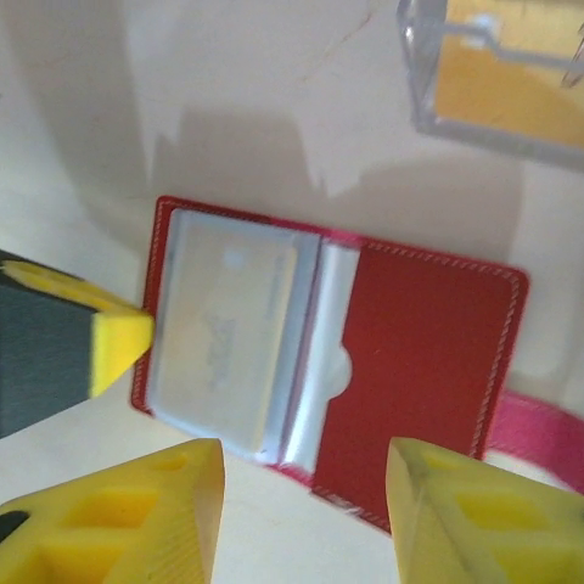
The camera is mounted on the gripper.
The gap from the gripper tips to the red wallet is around 8.4 cm.
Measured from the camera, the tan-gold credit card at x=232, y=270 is 19.1 cm away.
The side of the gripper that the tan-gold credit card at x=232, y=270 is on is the left.
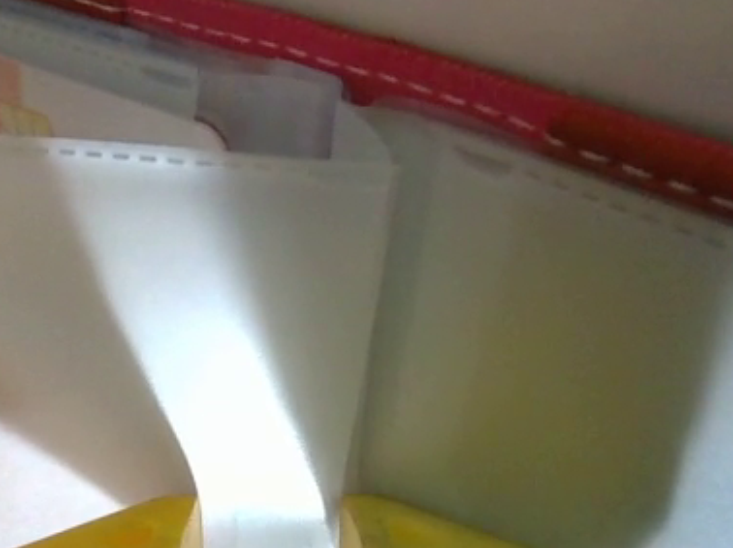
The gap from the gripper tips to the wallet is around 4.9 cm.
